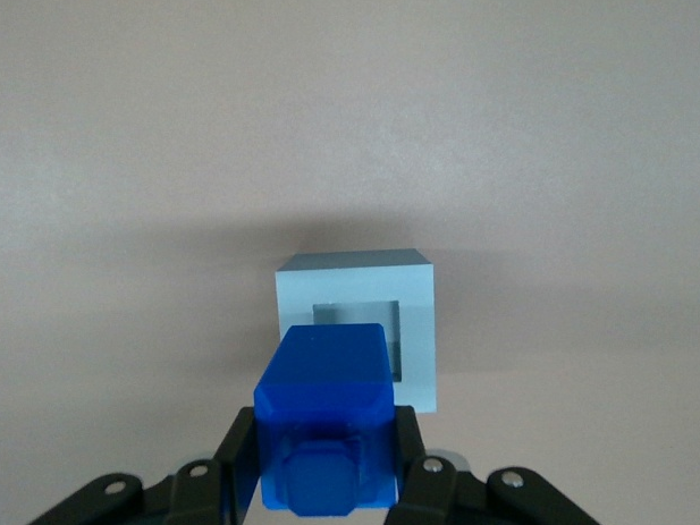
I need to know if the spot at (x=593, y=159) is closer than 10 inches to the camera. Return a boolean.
false
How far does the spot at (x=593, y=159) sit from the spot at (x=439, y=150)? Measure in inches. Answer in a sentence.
Going straight from the spot at (x=439, y=150) to the spot at (x=593, y=159) covers 4.5 inches.
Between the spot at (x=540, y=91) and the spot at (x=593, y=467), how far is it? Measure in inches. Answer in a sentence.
The direct distance between the spot at (x=593, y=467) and the spot at (x=540, y=91) works out to 11.8 inches.
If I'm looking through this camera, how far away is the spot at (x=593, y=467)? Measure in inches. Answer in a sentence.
In camera coordinates, the spot at (x=593, y=467) has a depth of 13.8 inches.
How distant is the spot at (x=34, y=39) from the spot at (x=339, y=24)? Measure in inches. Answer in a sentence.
The spot at (x=339, y=24) and the spot at (x=34, y=39) sit about 8.4 inches from each other.
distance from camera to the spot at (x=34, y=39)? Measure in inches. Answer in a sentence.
In camera coordinates, the spot at (x=34, y=39) has a depth of 12.2 inches.
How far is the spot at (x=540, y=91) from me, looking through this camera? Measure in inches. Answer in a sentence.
The distance between the lens and the spot at (x=540, y=91) is 12.2 inches.
